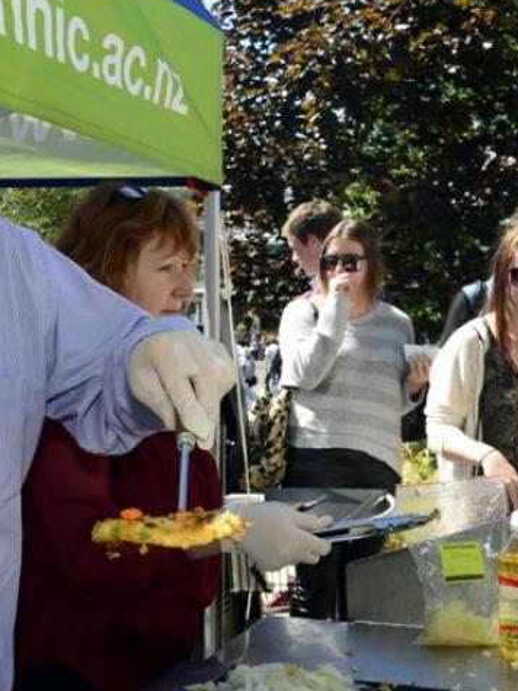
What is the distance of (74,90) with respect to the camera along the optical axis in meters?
2.60

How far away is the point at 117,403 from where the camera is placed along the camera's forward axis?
182cm

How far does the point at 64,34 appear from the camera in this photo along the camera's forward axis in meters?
2.52

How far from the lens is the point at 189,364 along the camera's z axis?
1658 millimetres

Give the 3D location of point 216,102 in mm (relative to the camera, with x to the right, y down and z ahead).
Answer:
(-163, -918, 3748)

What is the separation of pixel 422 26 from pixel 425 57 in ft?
1.46

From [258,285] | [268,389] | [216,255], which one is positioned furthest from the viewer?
[258,285]

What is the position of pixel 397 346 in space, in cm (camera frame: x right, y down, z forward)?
(64, 1, 454)

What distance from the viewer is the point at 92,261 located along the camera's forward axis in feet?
8.33

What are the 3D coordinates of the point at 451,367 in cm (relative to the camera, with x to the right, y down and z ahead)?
(67, 8, 346)

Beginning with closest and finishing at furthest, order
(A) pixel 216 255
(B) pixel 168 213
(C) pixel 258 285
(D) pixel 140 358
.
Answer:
(D) pixel 140 358 → (B) pixel 168 213 → (A) pixel 216 255 → (C) pixel 258 285

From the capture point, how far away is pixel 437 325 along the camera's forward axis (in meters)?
10.8

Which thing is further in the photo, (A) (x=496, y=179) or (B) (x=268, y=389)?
(A) (x=496, y=179)

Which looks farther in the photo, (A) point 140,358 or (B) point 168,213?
(B) point 168,213

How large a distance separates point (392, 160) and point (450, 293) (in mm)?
1510

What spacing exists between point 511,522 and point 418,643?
0.37 m

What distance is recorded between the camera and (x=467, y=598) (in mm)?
2430

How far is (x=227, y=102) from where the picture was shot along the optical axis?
9.99 m

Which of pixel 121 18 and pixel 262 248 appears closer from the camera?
pixel 121 18

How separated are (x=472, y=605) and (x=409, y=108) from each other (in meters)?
8.58

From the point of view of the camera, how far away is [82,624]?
2.11 meters

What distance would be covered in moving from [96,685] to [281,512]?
1.82ft

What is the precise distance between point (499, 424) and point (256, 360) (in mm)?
21007
